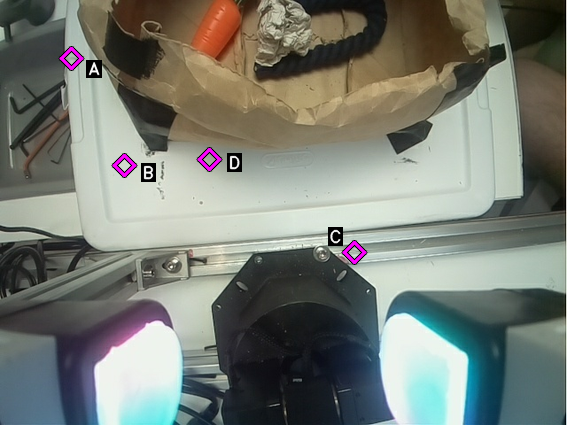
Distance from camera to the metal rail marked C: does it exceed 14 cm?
yes
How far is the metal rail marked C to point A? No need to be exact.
35 cm
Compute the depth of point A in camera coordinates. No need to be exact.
28 cm
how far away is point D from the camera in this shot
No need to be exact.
29 cm
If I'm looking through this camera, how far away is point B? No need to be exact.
28 cm
